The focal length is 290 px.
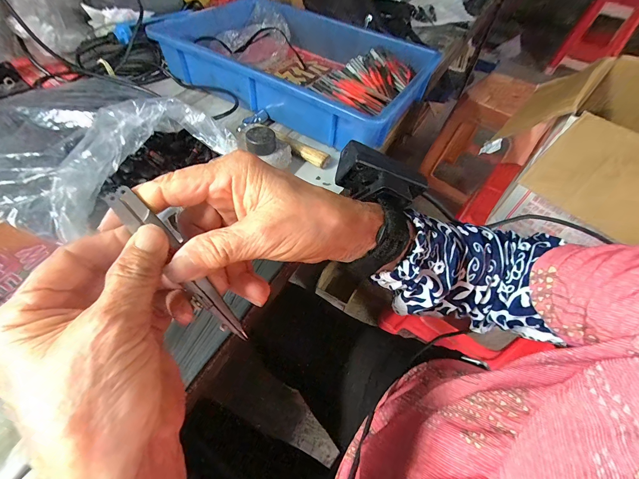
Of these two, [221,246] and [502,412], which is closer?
[221,246]

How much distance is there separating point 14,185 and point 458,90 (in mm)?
2053

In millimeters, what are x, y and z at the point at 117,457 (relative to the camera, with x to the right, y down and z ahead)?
(-73, 79, 107)

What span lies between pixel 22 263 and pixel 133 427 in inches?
11.84

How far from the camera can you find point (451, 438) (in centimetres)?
22.3

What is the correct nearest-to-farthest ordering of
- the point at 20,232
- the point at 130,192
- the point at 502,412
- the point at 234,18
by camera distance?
the point at 130,192
the point at 502,412
the point at 20,232
the point at 234,18

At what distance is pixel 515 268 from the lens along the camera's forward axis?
0.255 metres

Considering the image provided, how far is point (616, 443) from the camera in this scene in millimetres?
145

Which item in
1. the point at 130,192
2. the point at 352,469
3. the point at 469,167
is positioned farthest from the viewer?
the point at 469,167

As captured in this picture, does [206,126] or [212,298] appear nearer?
[212,298]

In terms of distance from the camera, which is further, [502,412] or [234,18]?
[234,18]

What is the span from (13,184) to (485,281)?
1.639ft

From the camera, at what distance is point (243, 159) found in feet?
0.541

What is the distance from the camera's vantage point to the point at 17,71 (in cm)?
47.8

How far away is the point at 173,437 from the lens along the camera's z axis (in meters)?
0.135

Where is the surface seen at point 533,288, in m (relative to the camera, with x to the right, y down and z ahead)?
(0.175, 0.040, 0.240)

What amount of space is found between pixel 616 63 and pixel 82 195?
813mm

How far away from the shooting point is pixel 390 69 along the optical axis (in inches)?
20.66

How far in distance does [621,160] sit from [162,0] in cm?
80.4

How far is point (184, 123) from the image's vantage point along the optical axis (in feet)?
1.240

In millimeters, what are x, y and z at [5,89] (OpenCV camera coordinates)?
(-496, -236, 465)

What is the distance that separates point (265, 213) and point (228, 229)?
0.022 metres

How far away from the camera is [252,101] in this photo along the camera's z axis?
18.90 inches
